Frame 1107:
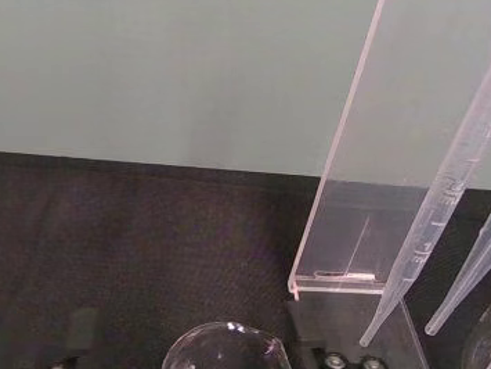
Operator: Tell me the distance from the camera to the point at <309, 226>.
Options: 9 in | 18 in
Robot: 9 in
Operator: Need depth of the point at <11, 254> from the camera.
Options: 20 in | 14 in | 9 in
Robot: 9 in
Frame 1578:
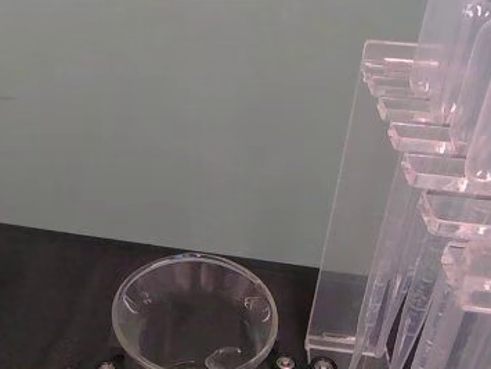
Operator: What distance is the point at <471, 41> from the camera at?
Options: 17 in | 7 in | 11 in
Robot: 7 in
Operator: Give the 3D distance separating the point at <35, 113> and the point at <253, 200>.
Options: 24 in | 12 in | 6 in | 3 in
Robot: 12 in
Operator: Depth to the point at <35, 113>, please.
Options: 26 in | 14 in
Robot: 26 in
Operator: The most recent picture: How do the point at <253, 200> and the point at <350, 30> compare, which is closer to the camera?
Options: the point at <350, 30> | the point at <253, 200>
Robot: the point at <350, 30>
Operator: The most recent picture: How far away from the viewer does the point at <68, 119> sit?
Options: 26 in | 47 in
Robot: 26 in
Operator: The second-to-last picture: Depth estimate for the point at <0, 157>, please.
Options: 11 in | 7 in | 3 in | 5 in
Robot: 11 in
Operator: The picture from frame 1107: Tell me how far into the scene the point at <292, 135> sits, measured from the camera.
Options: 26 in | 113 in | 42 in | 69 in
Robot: 26 in
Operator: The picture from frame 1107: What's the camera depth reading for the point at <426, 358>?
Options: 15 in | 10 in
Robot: 10 in
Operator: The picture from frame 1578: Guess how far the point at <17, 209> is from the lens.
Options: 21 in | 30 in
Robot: 30 in
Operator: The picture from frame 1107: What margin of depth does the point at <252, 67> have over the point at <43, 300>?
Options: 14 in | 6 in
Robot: 14 in
